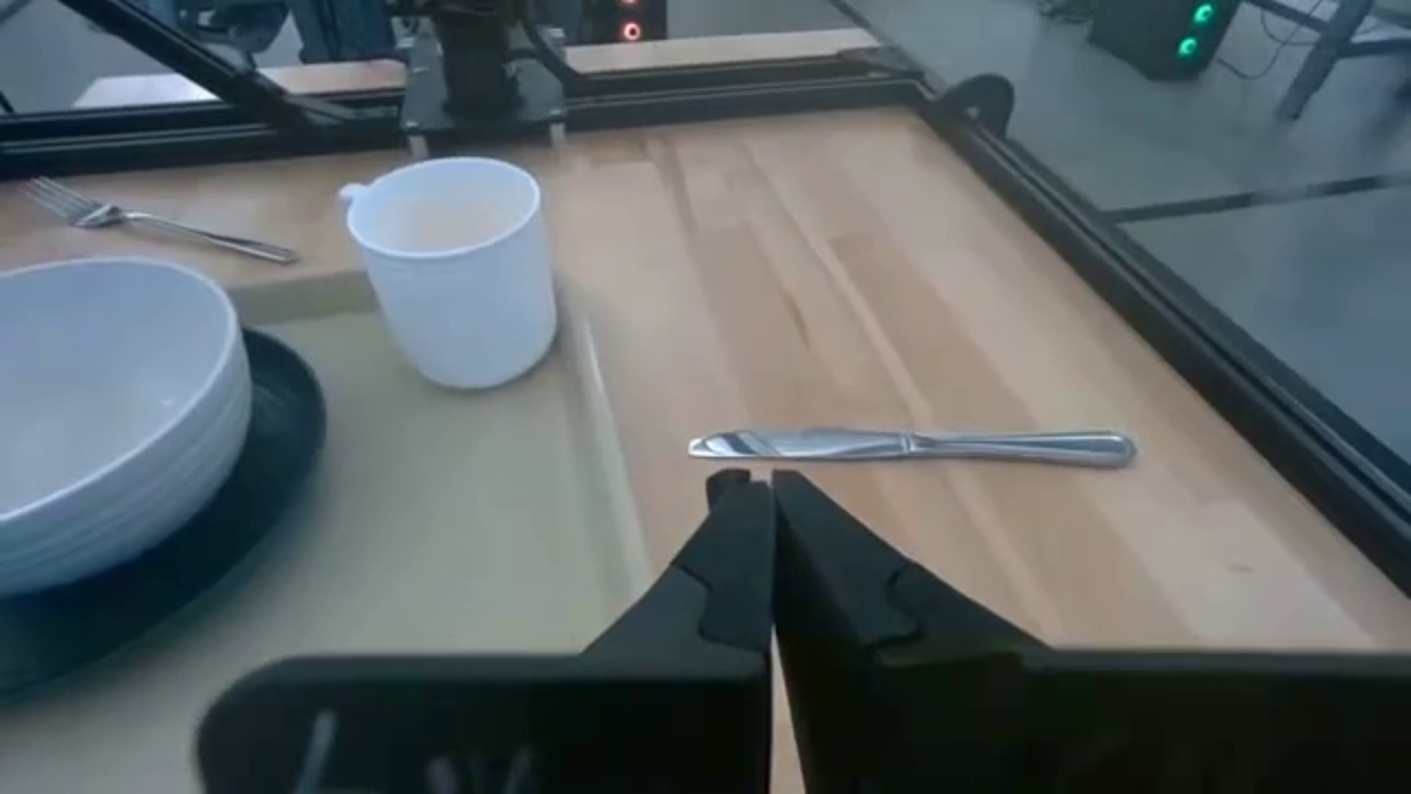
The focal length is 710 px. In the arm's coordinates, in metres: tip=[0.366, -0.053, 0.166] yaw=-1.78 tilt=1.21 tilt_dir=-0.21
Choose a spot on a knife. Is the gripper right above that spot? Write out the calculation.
Knife: at (916, 448)
Spot straight below the gripper: below the picture
Offset right in the picture ≈ 0.096 m
Offset up in the picture ≈ 0.176 m
Picture right, in the arm's axes = (cos(yaw), sin(yaw)) = (cos(-1.78), sin(-1.78)) = (-0.208, -0.978)
Picture up, in the arm's axes = (-sin(yaw), cos(yaw)) = (0.978, -0.208)
Move = offset right * picture right + offset up * picture up = 0.096 * (-0.208, -0.978) + 0.176 * (0.978, -0.208) = (0.152, -0.130) m
New position = tip + move = (0.366, -0.053) + (0.152, -0.130) = (0.518, -0.183) m
Distance to move = sqrt(0.152^2 + (-0.130)^2) = 0.200 m
Lined up (within 0.02 m)? 0.200 >= 0.02, so no
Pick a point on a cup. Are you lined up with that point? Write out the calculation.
Cup: at (453, 263)
Spot straight below the gripper: below the picture
Offset right in the picture ≈ -0.116 m
Offset up in the picture ≈ 0.195 m
Picture right, in the arm's axes = (cos(yaw), sin(yaw)) = (cos(-1.78), sin(-1.78)) = (-0.208, -0.978)
Picture up, in the arm's axes = (-sin(yaw), cos(yaw)) = (0.978, -0.208)
Move = offset right * picture right + offset up * picture up = -0.116 * (-0.208, -0.978) + 0.195 * (0.978, -0.208) = (0.215, 0.073) m
New position = tip + move = (0.366, -0.053) + (0.215, 0.073) = (0.581, 0.020) m
Distance to move = sqrt(0.215^2 + 0.073^2) = 0.227 m
Lined up (within 0.02 m)? 0.227 >= 0.02, so no
